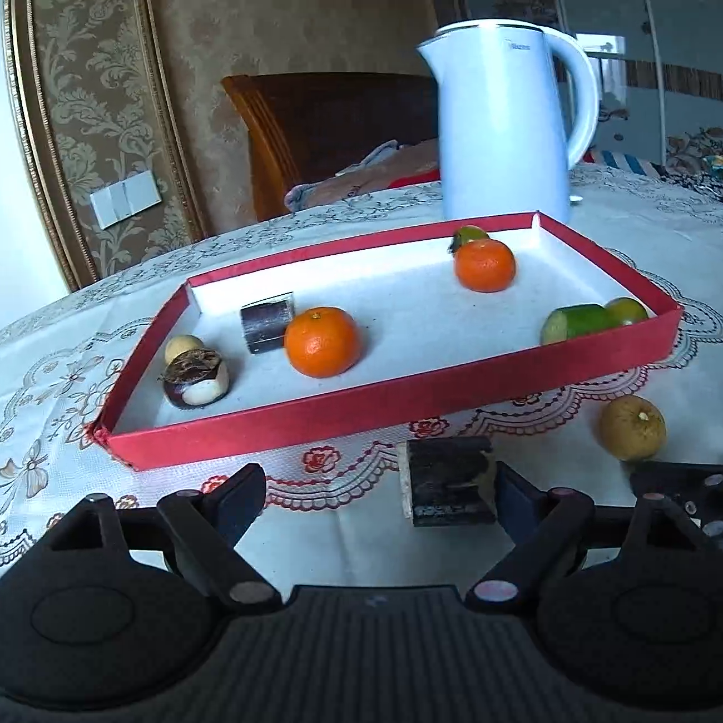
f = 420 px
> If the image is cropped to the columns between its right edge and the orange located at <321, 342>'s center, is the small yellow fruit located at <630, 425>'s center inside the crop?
yes
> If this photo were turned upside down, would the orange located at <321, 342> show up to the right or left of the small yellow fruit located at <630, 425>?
right
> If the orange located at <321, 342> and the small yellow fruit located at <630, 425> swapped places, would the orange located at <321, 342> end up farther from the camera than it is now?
no
